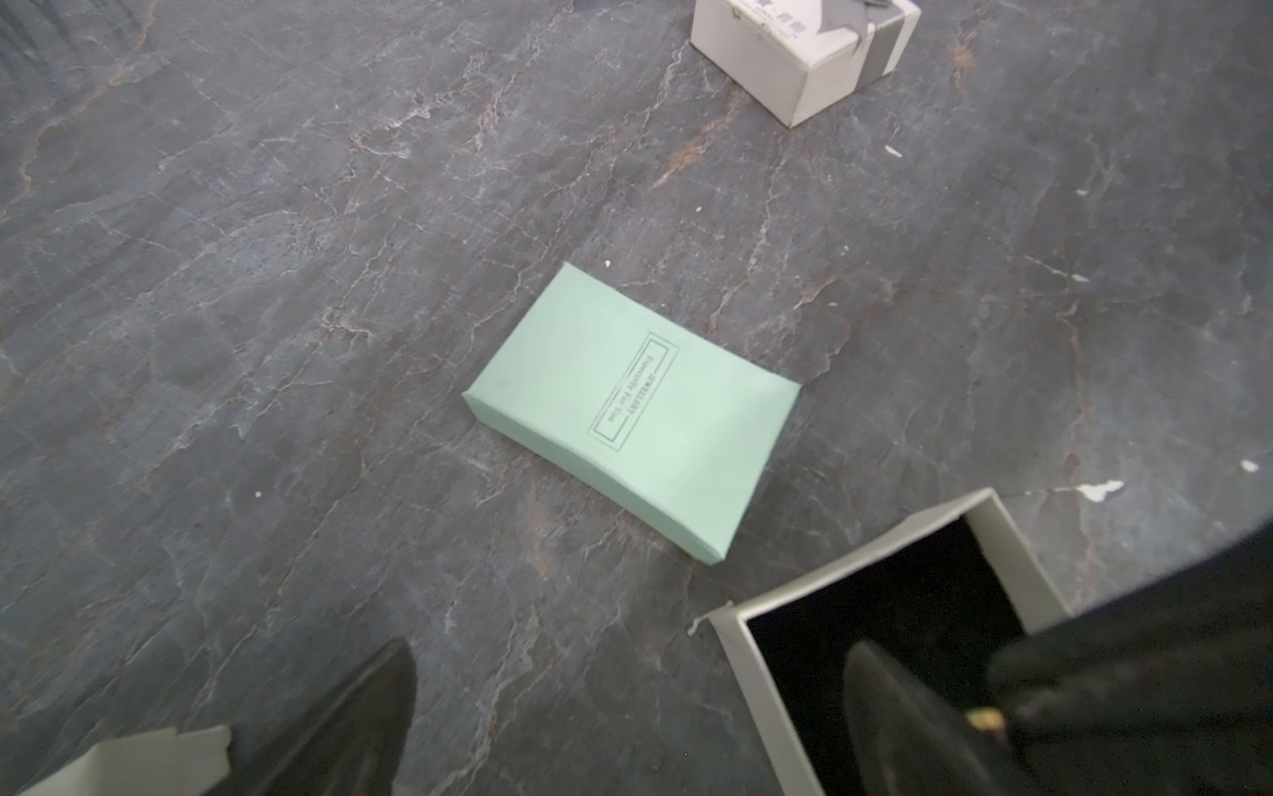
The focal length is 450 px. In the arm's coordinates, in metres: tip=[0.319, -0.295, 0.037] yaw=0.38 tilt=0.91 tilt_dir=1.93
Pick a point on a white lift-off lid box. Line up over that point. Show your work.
White lift-off lid box: at (784, 45)
Going straight down, the gripper lands at: (629, 647)
Offset right in the image ≈ 0.066 m
Offset up in the image ≈ 0.217 m
Image right, in the arm's axes = (cos(yaw), sin(yaw)) = (cos(0.38), sin(0.38)) = (0.929, 0.371)
Image up, in the arm's axes = (-sin(yaw), cos(yaw)) = (-0.371, 0.929)
Move = offset right × image right + offset up × image up = 0.066 × (0.929, 0.371) + 0.217 × (-0.371, 0.929) = (-0.019, 0.226) m
Goal = tip + move = (0.319, -0.295) + (-0.019, 0.226) = (0.300, -0.069) m
Distance to move = √((-0.019)² + 0.226²) = 0.227 m
Lined up already (within 0.02 m)? 0.227 ≥ 0.02, so no
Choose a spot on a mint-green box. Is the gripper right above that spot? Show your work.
Mint-green box: at (656, 416)
Going straight down, the gripper lands at: (629, 647)
Offset right in the image ≈ 0.006 m
Offset up in the image ≈ 0.053 m
Image right, in the arm's axes = (cos(yaw), sin(yaw)) = (cos(0.38), sin(0.38)) = (0.929, 0.371)
Image up, in the arm's axes = (-sin(yaw), cos(yaw)) = (-0.371, 0.929)
Move = offset right × image right + offset up × image up = 0.006 × (0.929, 0.371) + 0.053 × (-0.371, 0.929) = (-0.014, 0.051) m
Goal = tip + move = (0.319, -0.295) + (-0.014, 0.051) = (0.305, -0.244) m
Distance to move = √((-0.014)² + 0.051²) = 0.053 m
Lined up (within 0.02 m)? 0.053 ≥ 0.02, so no
